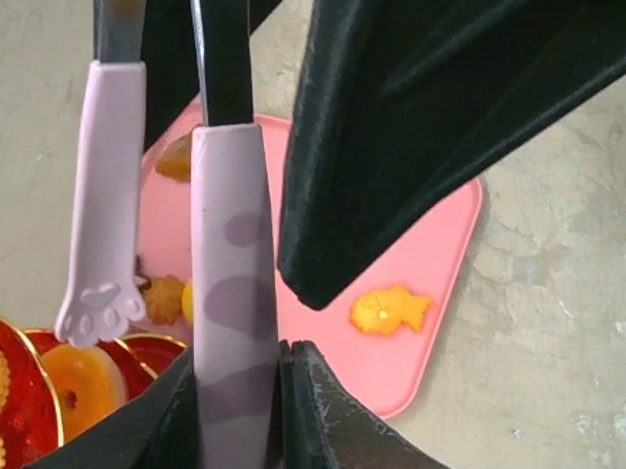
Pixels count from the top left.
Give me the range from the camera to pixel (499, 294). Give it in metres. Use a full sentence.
Pixel (499, 294) is at a depth of 0.47 m.

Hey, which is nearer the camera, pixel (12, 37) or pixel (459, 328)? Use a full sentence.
Between pixel (459, 328) and pixel (12, 37), the nearer to the camera turns out to be pixel (459, 328).

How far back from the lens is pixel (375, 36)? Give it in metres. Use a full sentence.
The camera is separated from pixel (375, 36) by 0.09 m.

